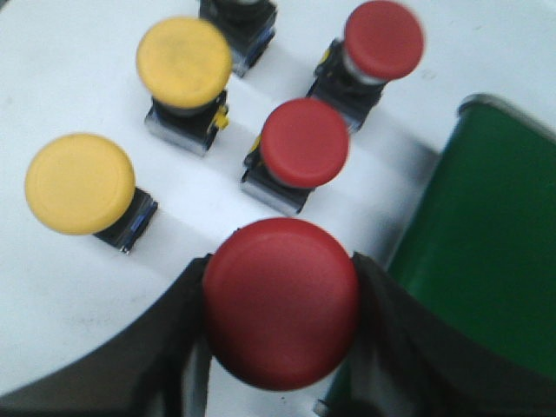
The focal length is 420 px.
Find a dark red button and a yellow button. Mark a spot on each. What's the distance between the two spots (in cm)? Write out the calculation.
Dark red button: pixel (385, 39), depth ≈ 19.1 cm
Yellow button: pixel (80, 182), depth ≈ 15.8 cm
Difference across the image ≈ 13.7 cm
Depth difference = 19.1 − 15.8 = 3.3 cm
Total distance = √(difference across the image² + depth difference²) = √(13.7² + 3.3²) = 14.1 cm
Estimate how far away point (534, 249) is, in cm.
18.9
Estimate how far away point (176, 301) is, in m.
0.09
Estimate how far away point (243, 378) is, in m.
0.10
